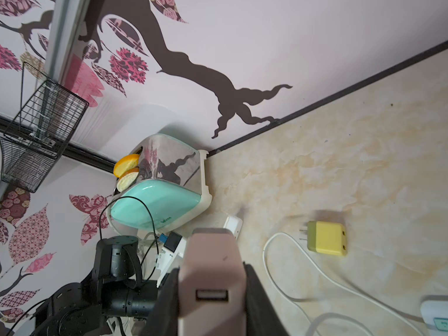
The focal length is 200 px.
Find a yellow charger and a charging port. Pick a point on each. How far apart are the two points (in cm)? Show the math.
Yellow charger: at (325, 233), depth ≈ 28.9 cm
Charging port: at (204, 294), depth ≈ 7.4 cm
Offset across the image ≈ 18.0 cm
Depth offset = 28.9 - 7.4 = 21.5 cm
Straight-line distance = √(offset across the image² + depth offset²) = √(18.0² + 21.5²) = 28.0 cm
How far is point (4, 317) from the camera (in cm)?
55.0
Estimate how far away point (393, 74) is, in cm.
32.3
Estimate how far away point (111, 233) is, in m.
0.783
